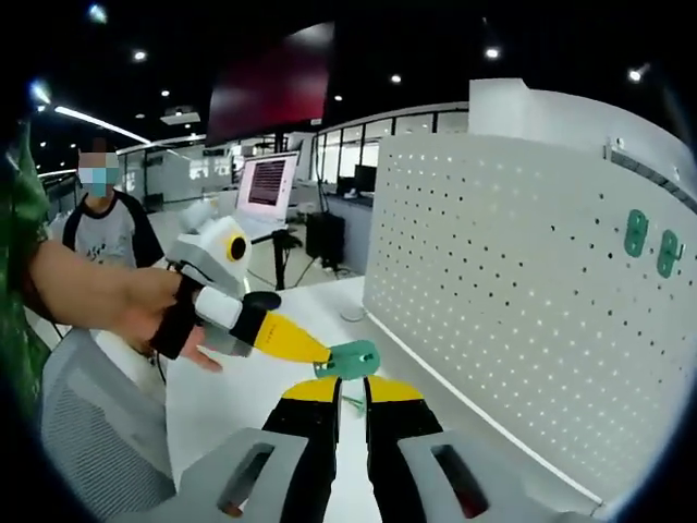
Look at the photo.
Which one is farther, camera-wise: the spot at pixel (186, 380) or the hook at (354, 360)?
the spot at pixel (186, 380)
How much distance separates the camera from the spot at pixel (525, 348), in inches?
8 inches
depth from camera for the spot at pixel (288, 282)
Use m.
2.29 metres
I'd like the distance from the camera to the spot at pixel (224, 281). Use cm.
20 centimetres
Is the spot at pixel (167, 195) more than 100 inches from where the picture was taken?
yes
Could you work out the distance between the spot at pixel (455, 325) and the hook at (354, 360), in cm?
22 centimetres
